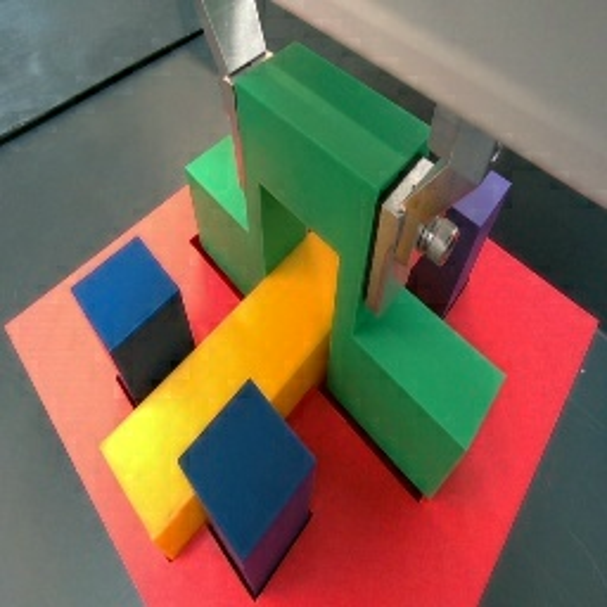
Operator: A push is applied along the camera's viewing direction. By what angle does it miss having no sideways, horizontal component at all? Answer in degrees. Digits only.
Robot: 36
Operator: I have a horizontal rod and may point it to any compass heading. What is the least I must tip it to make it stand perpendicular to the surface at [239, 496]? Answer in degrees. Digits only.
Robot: 87
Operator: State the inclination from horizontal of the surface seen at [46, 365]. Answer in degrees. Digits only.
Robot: 1
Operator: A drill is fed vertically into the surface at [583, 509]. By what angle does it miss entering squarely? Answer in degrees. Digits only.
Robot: 0
